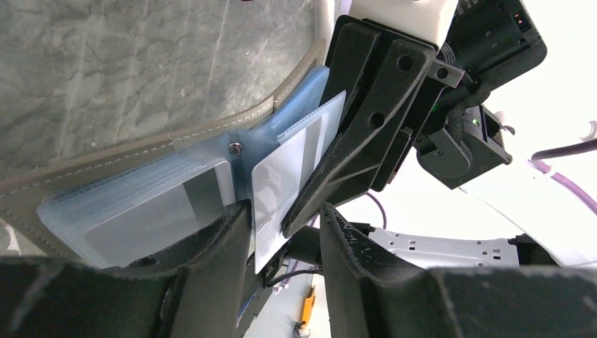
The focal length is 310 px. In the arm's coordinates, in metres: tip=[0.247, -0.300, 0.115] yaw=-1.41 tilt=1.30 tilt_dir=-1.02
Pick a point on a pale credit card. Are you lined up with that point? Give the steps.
Pale credit card: at (278, 186)
Going straight down, the gripper lands at: (277, 205)
Gap right in the image ~ -0.002 m
Gap up in the image ~ 0.011 m
Image right, in the arm's axes = (cos(yaw), sin(yaw)) = (cos(-1.41), sin(-1.41)) = (0.160, -0.987)
Image up, in the arm's axes = (-sin(yaw), cos(yaw)) = (0.987, 0.160)
Move = gap right * image right + gap up * image up = -0.002 * (0.160, -0.987) + 0.011 * (0.987, 0.160) = (0.011, 0.004) m
Target = tip + move = (0.247, -0.300) + (0.011, 0.004) = (0.258, -0.296) m
Distance to move = sqrt(0.011**2 + 0.004**2) = 0.012 m
Lined up (within 0.02 m)? 0.012 < 0.02, so yes
